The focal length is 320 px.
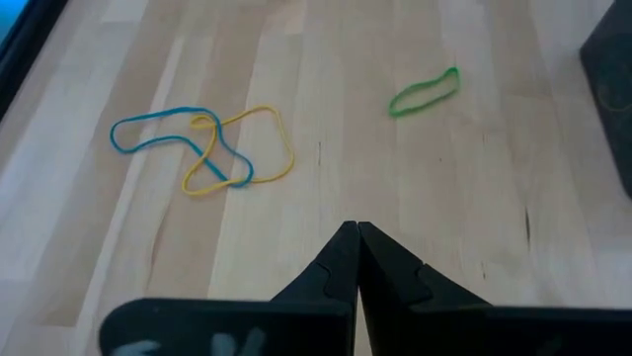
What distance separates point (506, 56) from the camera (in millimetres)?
309

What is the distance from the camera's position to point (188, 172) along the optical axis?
276 mm

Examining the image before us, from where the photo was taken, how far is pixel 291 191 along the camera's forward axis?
26.4cm

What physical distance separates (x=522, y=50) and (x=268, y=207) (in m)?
0.288

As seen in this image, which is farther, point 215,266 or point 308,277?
point 215,266

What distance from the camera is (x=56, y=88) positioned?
0.322m

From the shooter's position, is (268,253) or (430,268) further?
(268,253)

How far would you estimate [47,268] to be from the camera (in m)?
0.248

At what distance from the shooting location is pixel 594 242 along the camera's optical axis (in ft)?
0.766

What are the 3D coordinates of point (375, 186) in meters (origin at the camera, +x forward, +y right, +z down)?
(0.261, 0.046, 0.004)

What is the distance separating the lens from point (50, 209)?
269 millimetres

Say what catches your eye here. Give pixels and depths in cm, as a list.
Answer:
- desk (474, 198): 25.3 cm

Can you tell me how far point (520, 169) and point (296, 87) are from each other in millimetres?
209

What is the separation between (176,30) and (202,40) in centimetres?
3.7

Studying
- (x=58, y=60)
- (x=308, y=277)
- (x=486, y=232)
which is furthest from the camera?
(x=58, y=60)

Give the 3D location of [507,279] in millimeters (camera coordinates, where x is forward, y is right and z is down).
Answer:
(226, 134, 70)

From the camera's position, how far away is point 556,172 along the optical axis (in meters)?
0.258

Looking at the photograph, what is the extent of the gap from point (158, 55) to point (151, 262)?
0.713ft
